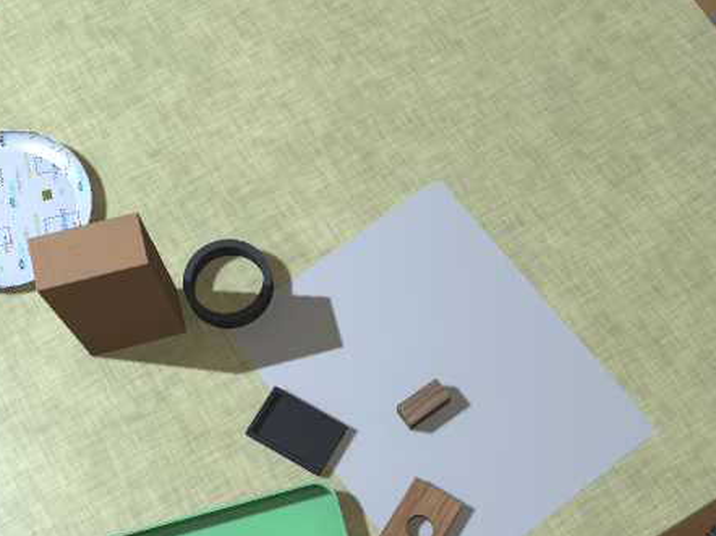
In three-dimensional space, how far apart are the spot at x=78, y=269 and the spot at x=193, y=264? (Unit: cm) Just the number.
19.4
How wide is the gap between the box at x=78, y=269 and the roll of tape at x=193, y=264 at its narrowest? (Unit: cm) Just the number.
0.9
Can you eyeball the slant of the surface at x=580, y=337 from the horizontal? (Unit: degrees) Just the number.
1
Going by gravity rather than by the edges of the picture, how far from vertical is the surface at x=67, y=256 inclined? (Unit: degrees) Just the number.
90
